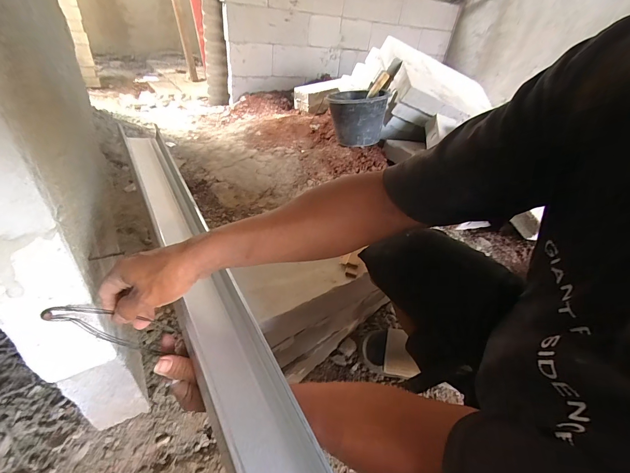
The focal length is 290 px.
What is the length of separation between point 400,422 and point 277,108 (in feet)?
6.764

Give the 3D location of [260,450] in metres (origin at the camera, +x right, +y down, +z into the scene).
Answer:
(-0.052, 0.206, 0.283)

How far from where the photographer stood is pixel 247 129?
62.33 inches

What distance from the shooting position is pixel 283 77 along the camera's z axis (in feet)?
7.021

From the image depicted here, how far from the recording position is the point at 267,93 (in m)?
2.082

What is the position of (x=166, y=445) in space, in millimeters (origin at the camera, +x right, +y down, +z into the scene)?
(-242, 340, 478)

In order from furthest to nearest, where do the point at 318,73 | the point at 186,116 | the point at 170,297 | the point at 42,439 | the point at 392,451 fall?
1. the point at 318,73
2. the point at 186,116
3. the point at 42,439
4. the point at 170,297
5. the point at 392,451

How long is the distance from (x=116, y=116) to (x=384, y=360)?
1935 mm

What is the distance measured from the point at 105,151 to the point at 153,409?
3.885ft

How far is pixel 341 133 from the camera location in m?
1.249

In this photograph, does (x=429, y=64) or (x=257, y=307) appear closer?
(x=257, y=307)

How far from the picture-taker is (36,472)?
423mm

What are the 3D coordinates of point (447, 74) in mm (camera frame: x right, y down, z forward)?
(562, -683, 1241)

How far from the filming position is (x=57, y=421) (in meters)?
0.462

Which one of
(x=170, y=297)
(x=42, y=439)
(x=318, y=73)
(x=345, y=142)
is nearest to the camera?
(x=170, y=297)

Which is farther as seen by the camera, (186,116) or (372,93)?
(186,116)

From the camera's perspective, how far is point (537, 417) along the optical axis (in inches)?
9.20

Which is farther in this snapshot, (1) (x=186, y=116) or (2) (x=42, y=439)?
(1) (x=186, y=116)

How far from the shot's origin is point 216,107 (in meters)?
2.115

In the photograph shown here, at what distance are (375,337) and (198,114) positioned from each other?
1.953 m

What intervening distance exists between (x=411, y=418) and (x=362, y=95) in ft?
4.374

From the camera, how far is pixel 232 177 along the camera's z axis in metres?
1.240

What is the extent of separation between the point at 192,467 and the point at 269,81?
2.216 m
